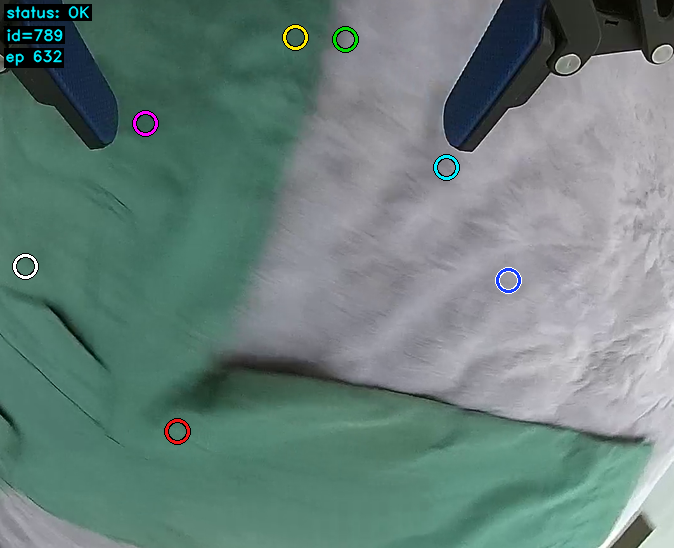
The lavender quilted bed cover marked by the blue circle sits 22.4 cm from the camera.
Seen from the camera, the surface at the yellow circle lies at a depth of 17.7 cm.
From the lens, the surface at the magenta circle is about 17.6 cm away.
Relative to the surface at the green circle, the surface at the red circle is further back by 3.7 cm.
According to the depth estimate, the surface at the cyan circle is 20.5 cm from the camera.
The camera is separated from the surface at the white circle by 20.3 cm.
